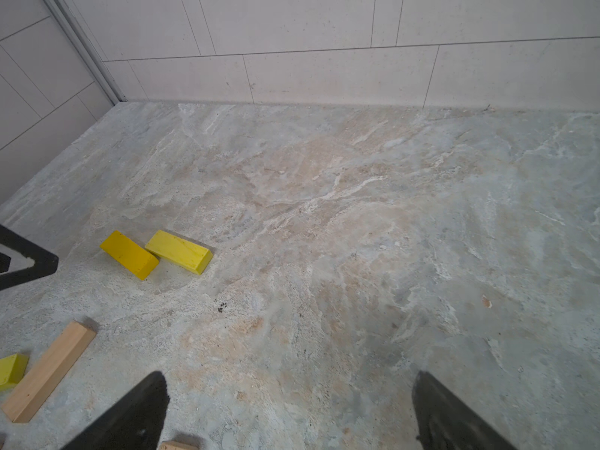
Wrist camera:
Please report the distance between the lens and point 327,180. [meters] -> 0.363 meters
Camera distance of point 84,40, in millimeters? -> 562 millimeters
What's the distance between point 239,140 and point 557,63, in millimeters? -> 464 millimeters
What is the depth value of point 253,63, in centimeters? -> 48.2 centimeters
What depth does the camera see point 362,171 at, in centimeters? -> 36.5 centimeters
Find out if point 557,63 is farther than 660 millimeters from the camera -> No
